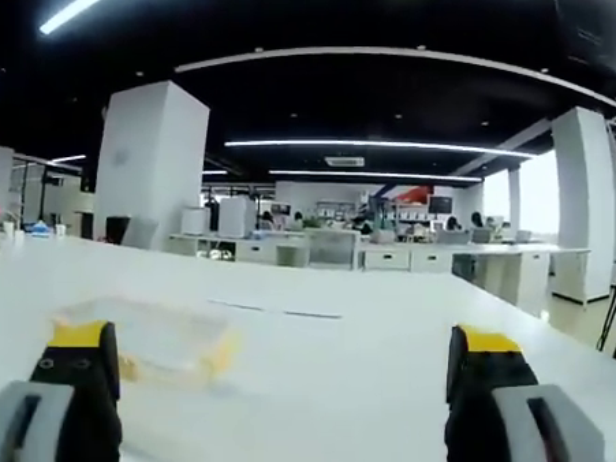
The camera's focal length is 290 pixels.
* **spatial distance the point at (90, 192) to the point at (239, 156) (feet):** 9.7
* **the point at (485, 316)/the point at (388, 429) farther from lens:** point at (485, 316)
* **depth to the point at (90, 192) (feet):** 10.0
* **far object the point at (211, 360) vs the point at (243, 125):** point at (243, 125)
